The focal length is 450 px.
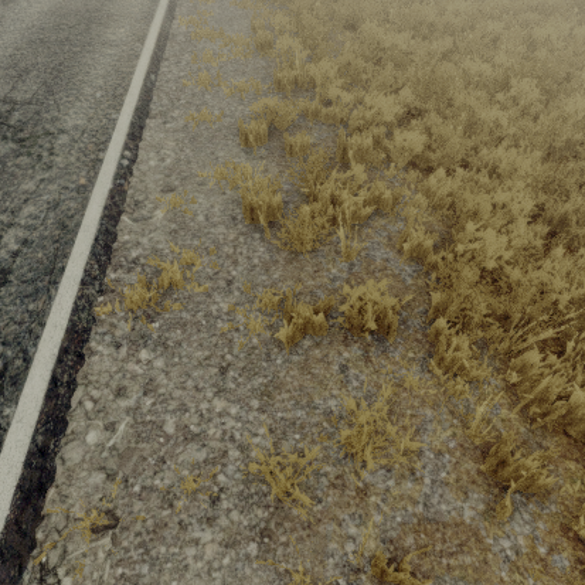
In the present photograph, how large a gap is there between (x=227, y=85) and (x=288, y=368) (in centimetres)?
554

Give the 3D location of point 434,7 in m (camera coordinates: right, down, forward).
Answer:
(2.78, -5.63, 8.87)

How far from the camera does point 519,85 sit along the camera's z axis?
669 cm

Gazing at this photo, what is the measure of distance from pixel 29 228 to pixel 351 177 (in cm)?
357

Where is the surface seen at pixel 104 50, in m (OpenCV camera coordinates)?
(-3.36, -4.31, 7.82)

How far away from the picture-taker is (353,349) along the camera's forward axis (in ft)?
12.9

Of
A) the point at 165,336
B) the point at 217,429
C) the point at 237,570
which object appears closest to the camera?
the point at 237,570

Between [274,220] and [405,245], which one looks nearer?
[405,245]

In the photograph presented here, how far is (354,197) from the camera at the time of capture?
4.88 m

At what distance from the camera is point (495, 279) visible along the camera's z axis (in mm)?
4789

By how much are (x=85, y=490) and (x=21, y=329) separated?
1524 millimetres

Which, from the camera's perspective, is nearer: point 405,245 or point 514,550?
point 514,550

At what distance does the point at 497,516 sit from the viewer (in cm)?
308

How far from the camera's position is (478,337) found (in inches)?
150

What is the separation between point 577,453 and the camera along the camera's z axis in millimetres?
3564

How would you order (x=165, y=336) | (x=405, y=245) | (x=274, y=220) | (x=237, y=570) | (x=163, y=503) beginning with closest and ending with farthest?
1. (x=237, y=570)
2. (x=163, y=503)
3. (x=165, y=336)
4. (x=405, y=245)
5. (x=274, y=220)

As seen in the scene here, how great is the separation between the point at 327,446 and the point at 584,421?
200cm

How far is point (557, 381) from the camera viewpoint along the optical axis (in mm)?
3550

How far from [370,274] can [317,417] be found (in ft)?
5.42

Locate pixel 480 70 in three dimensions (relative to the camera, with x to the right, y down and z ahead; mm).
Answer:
(2977, -3537, 7182)

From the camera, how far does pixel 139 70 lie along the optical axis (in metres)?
7.39

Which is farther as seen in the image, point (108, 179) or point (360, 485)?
point (108, 179)

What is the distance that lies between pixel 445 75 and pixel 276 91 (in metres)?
2.67
